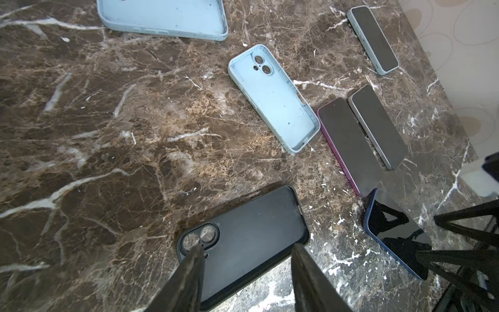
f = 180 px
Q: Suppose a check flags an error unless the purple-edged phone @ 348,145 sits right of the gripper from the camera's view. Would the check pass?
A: yes
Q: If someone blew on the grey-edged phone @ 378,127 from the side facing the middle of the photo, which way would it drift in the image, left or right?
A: right
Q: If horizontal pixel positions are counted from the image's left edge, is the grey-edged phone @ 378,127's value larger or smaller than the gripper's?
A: larger
